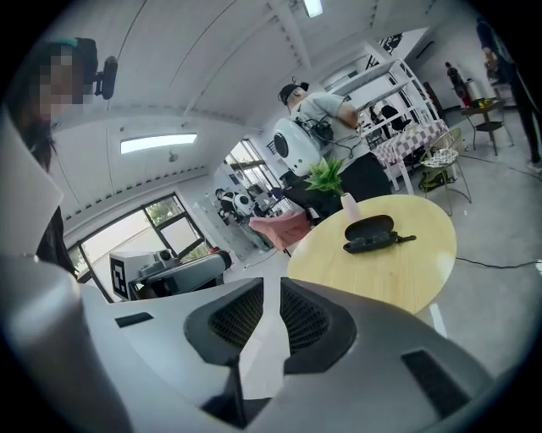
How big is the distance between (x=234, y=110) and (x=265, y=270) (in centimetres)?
321.4

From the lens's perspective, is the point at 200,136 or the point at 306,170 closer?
the point at 306,170

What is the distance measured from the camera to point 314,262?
453mm

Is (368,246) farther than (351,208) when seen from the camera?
No

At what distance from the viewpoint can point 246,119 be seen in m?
2.645

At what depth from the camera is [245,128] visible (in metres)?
2.767

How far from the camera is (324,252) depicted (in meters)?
0.467

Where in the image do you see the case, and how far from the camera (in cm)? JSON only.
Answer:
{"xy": [371, 226], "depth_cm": 37.5}

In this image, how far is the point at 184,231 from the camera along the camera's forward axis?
2904mm

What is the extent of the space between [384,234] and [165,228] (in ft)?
11.866

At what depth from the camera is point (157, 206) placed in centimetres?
252.5

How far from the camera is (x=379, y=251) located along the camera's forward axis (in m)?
0.295

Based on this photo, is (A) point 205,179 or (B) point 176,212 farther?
(A) point 205,179

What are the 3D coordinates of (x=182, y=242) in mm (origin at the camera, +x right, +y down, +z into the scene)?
(-2187, 640, 2754)

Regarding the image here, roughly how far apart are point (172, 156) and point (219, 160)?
187.4 centimetres

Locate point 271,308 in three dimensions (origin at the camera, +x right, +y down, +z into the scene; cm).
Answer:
(-0.4, 109.5, 133.6)

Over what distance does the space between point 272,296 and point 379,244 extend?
5.164 feet

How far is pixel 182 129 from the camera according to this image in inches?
68.44
